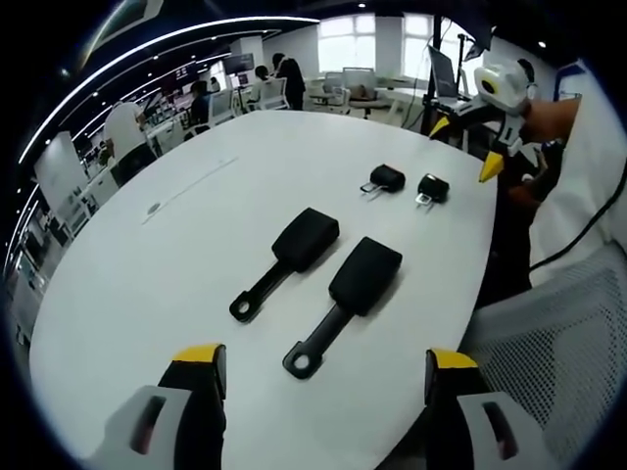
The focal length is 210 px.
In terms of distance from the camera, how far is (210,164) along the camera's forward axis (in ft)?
1.389

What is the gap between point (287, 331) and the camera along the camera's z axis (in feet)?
0.601

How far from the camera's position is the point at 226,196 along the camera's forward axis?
0.325m

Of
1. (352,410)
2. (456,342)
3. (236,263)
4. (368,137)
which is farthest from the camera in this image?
(368,137)

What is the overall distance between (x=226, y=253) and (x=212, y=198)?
0.145 meters

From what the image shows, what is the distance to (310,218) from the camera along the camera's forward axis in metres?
0.240

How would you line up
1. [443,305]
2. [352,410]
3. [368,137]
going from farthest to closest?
[368,137]
[443,305]
[352,410]

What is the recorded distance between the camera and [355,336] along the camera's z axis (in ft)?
0.588

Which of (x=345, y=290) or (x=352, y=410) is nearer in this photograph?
(x=352, y=410)

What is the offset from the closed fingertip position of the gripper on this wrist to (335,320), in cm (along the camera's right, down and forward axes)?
(1.0, 0.8, 7.0)

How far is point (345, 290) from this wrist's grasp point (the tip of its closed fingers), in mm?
79

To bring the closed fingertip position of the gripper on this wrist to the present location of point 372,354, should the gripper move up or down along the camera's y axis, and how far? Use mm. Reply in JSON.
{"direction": "down", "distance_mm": 36}

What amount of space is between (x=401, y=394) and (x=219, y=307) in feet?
0.648

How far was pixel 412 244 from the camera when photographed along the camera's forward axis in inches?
9.67

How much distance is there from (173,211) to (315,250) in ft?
0.943

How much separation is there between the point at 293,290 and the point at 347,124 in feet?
1.841

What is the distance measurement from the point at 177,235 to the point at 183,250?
4.2 centimetres

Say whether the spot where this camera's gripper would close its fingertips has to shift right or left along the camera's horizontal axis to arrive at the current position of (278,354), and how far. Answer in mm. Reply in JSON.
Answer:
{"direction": "left", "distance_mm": 42}

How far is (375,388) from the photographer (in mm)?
146

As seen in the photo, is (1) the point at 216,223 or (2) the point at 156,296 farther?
(1) the point at 216,223

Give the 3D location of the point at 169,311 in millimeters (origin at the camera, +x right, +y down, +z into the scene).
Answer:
(-176, 72, 187)

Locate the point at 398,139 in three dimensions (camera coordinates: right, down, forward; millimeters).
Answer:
(207, -297, 473)

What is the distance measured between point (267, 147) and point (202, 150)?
247 millimetres

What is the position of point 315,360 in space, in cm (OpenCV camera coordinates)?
(-0.4, 9.7, 16.2)

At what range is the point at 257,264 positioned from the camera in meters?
0.235

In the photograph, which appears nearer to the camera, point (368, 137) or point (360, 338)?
point (360, 338)

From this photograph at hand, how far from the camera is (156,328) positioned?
171 mm
